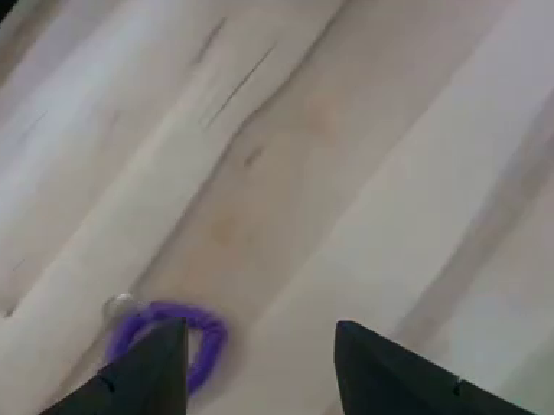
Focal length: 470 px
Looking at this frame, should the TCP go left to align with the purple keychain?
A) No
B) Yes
B

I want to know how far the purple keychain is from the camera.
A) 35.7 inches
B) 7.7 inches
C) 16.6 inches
B

